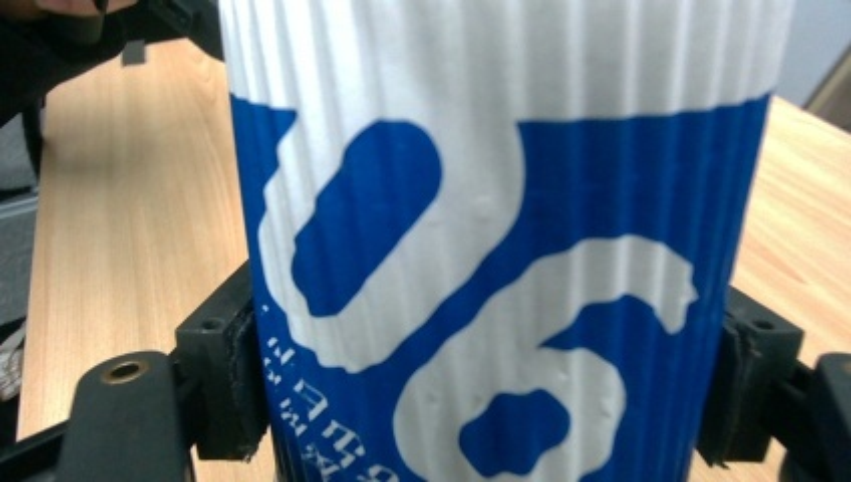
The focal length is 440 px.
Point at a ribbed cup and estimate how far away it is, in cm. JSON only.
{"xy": [482, 250], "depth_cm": 4.6}
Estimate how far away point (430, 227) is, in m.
0.05
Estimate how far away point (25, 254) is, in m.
1.07
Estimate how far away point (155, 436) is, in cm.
5.0
